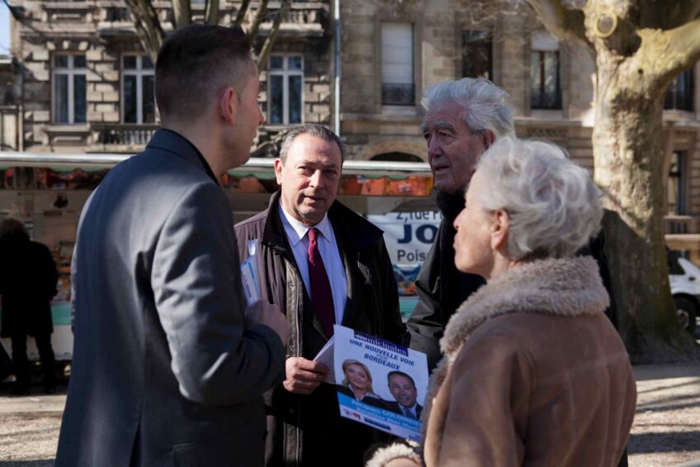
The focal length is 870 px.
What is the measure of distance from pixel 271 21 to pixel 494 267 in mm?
25164

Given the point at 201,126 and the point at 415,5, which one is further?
the point at 415,5

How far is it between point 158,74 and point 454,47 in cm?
2595

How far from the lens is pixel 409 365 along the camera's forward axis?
2.46 m

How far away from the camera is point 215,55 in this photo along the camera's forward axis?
2193 mm

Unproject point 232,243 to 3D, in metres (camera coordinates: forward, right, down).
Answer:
(2.09, -0.28, 0.02)

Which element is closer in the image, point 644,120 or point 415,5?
point 644,120

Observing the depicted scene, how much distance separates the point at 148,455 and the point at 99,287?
41cm

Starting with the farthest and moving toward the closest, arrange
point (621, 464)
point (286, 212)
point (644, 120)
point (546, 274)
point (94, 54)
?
1. point (94, 54)
2. point (644, 120)
3. point (286, 212)
4. point (621, 464)
5. point (546, 274)

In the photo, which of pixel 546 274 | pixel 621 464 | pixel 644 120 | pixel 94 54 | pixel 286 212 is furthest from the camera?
pixel 94 54

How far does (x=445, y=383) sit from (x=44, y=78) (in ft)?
84.2

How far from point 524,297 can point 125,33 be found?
2498 cm

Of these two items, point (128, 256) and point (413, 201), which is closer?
point (128, 256)

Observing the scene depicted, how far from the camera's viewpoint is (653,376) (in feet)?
33.7

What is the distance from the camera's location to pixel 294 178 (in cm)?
353

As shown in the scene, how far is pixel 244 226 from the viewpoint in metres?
3.57

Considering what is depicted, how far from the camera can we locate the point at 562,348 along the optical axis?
1877 mm

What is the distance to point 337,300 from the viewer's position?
3424 millimetres

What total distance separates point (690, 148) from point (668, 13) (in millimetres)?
20081

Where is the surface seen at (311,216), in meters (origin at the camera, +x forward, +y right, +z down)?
(3.50, -0.16, -0.07)

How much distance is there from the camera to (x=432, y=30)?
89.1 feet

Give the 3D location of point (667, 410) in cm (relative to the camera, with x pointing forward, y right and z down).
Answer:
(831, 305, 170)

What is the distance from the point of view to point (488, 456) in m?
1.78
